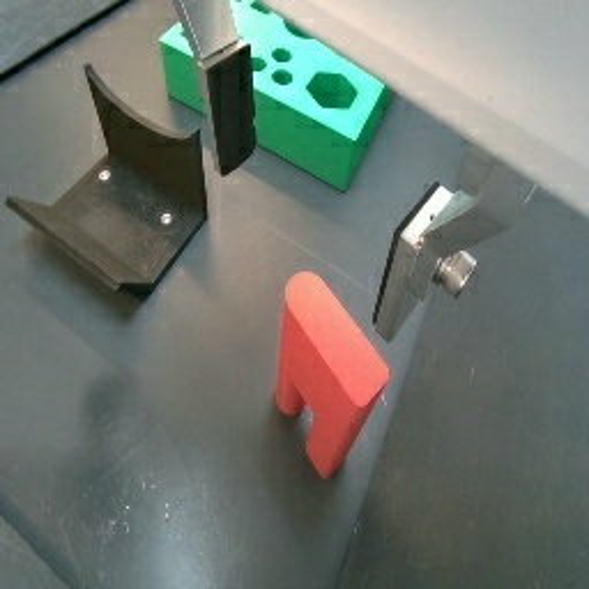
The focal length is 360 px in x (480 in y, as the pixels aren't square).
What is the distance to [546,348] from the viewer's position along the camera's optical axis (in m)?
0.215

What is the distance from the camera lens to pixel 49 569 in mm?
203

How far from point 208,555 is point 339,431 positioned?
0.107m

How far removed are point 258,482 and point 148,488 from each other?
73 mm

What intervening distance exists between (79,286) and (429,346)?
287 millimetres

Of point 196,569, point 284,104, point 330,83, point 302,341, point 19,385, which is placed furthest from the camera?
point 330,83

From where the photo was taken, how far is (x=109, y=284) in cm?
26.0

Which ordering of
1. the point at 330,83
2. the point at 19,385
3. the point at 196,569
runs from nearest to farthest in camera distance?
the point at 196,569, the point at 19,385, the point at 330,83

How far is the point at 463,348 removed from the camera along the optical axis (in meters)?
0.257

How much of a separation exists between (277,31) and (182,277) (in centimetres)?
24.5

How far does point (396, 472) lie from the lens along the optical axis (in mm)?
232

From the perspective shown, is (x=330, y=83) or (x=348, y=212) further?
(x=330, y=83)

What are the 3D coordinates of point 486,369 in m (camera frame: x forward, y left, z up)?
(0.234, -0.130, -0.037)

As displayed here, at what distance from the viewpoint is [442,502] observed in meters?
0.201

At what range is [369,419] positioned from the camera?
26.8 cm

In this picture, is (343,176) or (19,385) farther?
(343,176)

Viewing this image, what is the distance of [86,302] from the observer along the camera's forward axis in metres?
0.292

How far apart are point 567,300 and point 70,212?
1.285ft

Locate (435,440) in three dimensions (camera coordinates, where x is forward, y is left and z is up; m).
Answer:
(0.227, -0.094, -0.070)

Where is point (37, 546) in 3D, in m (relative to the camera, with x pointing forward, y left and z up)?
(0.217, 0.152, -0.115)

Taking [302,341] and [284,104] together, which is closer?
[302,341]

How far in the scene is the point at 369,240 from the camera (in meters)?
0.346

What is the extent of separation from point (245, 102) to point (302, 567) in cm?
20.5
